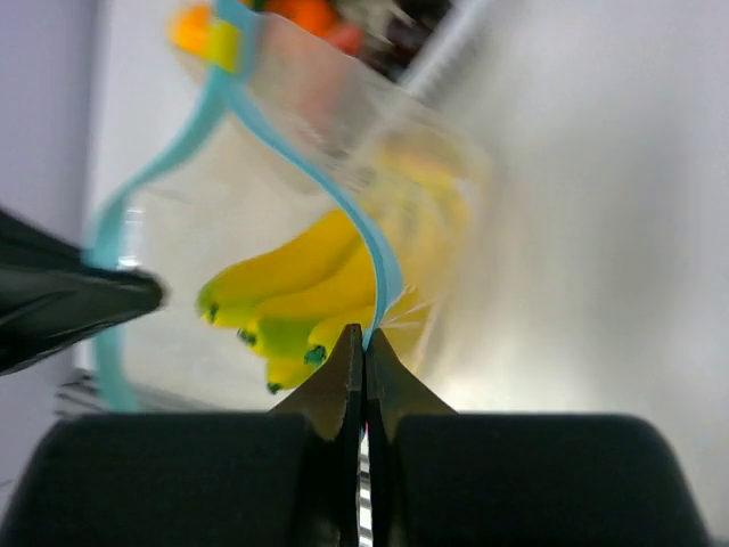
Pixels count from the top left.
- Checking: how far is the spot at (186, 299) from my camera right now? [inches]
- 23.9 inches.
- Report the point-to-point distance between the spot at (609, 17) and the spot at (646, 127). [inches]
- 3.9 inches.
- Say the depth of the spot at (705, 353). [inches]
- 12.6 inches.
- From the spot at (186, 299), how far is the spot at (697, 238)? [inches]
- 22.5 inches.
- Find which of the spot at (627, 79) and the spot at (285, 484) lies farther from the camera.
- The spot at (627, 79).
- depth from camera for the spot at (609, 17)
[inches]
- 14.3 inches.
- What's the camera depth reading for the spot at (646, 127)? [inches]
- 13.6 inches.
